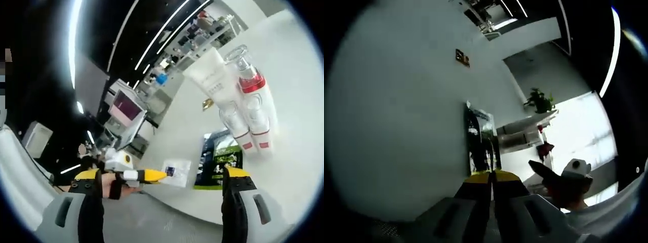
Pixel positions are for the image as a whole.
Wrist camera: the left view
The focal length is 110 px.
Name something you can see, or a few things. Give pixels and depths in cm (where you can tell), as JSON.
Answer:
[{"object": "white tube", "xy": [217, 89], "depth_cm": 13.4}, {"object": "white bench", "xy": [302, 168]}, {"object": "dark green packet", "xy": [218, 164], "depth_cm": 20.0}, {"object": "clear sachet", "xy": [176, 172]}, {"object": "clear cap", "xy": [244, 64]}]

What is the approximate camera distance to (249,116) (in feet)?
0.313

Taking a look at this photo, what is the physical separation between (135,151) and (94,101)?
128.5 centimetres

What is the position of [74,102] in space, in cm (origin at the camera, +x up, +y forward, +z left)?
(57.3, 242.6, 259.7)

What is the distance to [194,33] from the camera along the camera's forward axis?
10.273ft

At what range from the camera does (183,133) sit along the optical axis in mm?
433

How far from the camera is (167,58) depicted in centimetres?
414.3

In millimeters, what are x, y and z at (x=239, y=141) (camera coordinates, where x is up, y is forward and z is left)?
(-29, 128, -112)

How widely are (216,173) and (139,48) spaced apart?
4.737 metres

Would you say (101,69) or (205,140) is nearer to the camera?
(205,140)

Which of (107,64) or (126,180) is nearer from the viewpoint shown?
(126,180)

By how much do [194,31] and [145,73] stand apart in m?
2.890

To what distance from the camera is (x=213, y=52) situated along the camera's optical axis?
0.105 m

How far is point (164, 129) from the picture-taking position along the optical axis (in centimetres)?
65.0

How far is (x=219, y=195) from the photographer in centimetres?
15.0

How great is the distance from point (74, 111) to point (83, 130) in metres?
0.849

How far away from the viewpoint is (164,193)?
0.278 metres
